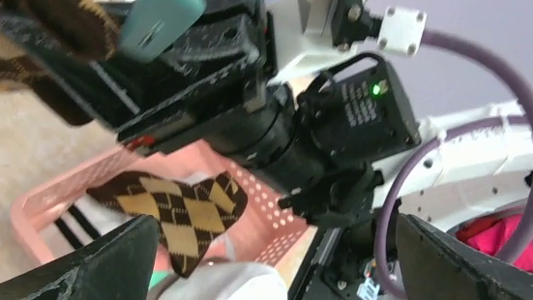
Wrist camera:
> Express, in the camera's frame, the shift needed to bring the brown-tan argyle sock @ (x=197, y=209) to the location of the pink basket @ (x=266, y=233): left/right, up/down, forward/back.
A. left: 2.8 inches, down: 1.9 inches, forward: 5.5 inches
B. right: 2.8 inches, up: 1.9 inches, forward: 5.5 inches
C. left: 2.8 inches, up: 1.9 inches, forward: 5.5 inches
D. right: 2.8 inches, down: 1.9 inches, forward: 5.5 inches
D.
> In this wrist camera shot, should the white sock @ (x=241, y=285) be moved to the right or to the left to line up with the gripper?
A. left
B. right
B.
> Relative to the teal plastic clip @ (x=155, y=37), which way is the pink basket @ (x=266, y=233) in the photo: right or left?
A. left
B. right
B.
